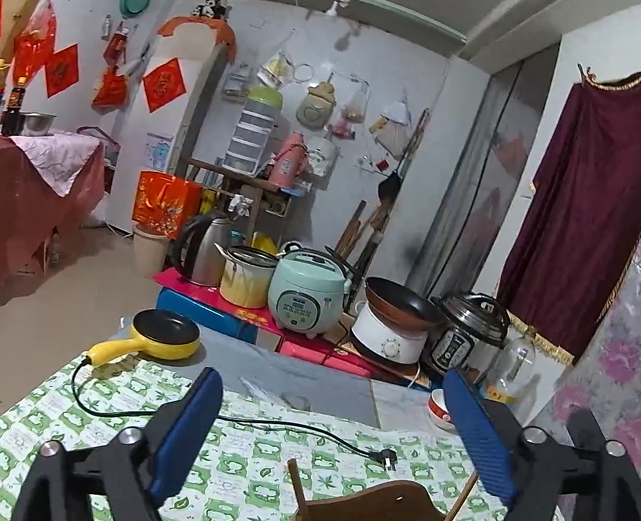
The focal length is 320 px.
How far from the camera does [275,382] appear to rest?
627 millimetres

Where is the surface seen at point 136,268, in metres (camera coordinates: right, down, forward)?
(-1.156, 0.029, 1.745)

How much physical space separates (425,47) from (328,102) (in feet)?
3.02

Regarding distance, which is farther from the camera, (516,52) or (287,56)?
(287,56)

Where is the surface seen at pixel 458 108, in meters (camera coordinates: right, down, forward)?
(0.970, -1.113, 1.944)

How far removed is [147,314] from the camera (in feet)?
1.98

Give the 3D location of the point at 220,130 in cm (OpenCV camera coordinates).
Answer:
(-78.4, -102.4, 225.0)

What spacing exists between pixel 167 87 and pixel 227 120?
56.2cm

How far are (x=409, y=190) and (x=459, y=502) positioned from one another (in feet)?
6.96

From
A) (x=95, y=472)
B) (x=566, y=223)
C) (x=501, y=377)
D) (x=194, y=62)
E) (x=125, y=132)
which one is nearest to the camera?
(x=95, y=472)

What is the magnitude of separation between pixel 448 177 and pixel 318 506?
7.371 ft

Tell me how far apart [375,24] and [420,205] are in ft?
4.89

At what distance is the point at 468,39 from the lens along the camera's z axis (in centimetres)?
155.3

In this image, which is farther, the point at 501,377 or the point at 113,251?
the point at 113,251

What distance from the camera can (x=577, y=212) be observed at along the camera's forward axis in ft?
2.42

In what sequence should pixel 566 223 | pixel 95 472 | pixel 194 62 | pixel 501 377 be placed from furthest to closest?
1. pixel 194 62
2. pixel 566 223
3. pixel 501 377
4. pixel 95 472

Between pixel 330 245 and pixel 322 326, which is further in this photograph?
pixel 330 245

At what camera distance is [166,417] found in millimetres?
83

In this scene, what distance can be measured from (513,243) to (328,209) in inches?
59.65

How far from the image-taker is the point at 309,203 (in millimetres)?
2380

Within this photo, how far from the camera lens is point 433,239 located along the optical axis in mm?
2201

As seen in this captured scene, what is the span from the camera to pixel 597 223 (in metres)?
0.63

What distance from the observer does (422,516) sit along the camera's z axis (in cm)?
19.5
